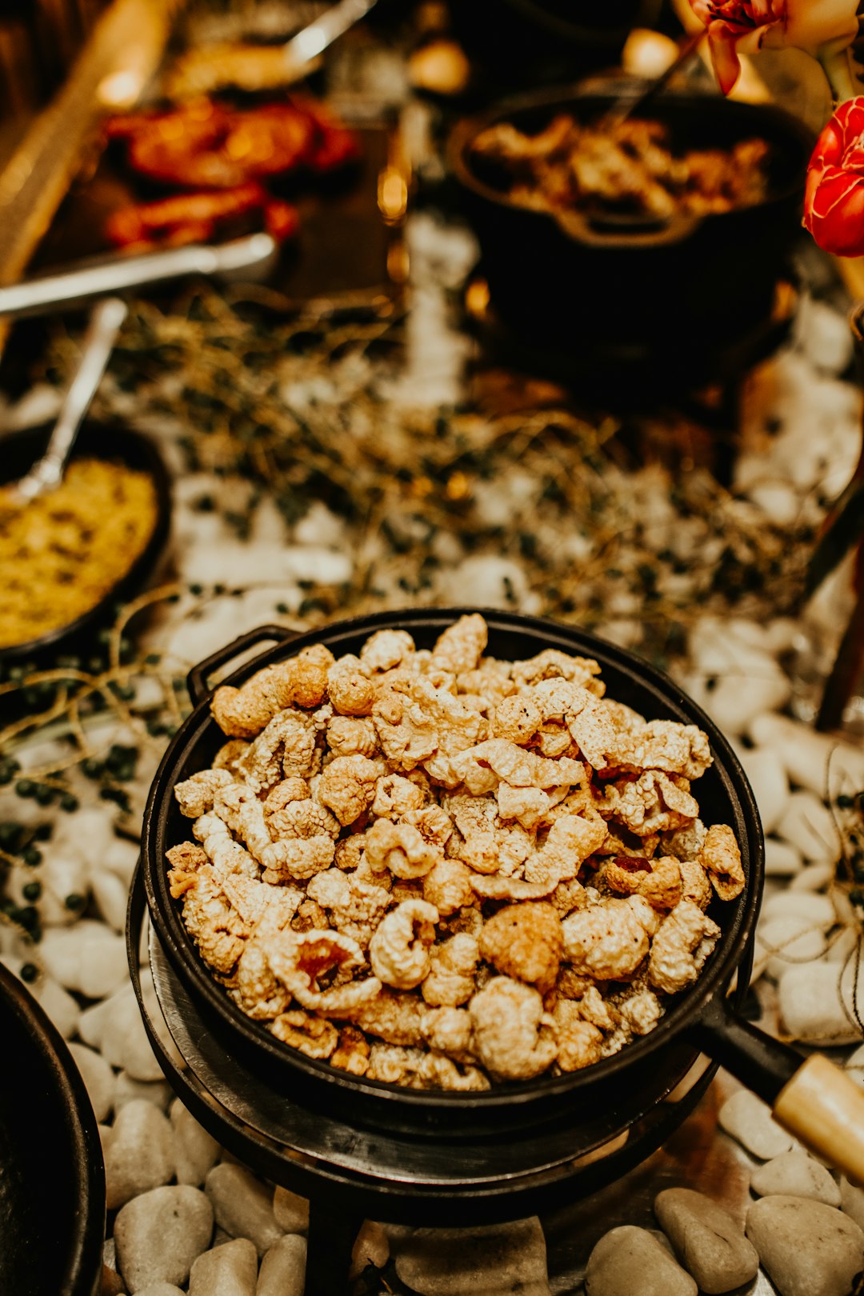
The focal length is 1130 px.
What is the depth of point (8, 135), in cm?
104.0
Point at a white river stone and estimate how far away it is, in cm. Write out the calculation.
Location: (138, 1152)
Opposite edges: (123, 1204), (150, 1103)
Span in the image = sqrt((150 - 123)**2 + (1204 - 1103)**2) = 105 px
Actual span ~ 4.7 cm
Depth = focal length * actual span / span in the image = 1130 * 4.7 / 105 = 50.6 cm
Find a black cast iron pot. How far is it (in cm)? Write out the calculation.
Location: (634, 254)
Opposite edges: (478, 242), (797, 231)
Span in the image = sqrt((797 - 478)**2 + (242 - 231)**2) = 319 px
Actual span ~ 20.0 cm
Depth = focal length * actual span / span in the image = 1130 * 20.0 / 319 = 70.8 cm
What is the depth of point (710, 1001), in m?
0.39
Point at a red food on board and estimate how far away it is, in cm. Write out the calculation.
Location: (196, 218)
Opposite edges: (105, 228), (294, 208)
Span in the image = sqrt((294 - 105)**2 + (228 - 208)**2) = 190 px
Actual span ~ 15.3 cm
Depth = focal length * actual span / span in the image = 1130 * 15.3 / 190 = 91.0 cm
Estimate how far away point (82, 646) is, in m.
0.64
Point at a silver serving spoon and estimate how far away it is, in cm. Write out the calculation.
Location: (74, 401)
Opposite edges: (27, 502), (118, 297)
Span in the image = sqrt((118 - 27)**2 + (502 - 297)**2) = 224 px
Actual span ~ 15.1 cm
Depth = focal length * actual span / span in the image = 1130 * 15.1 / 224 = 76.2 cm
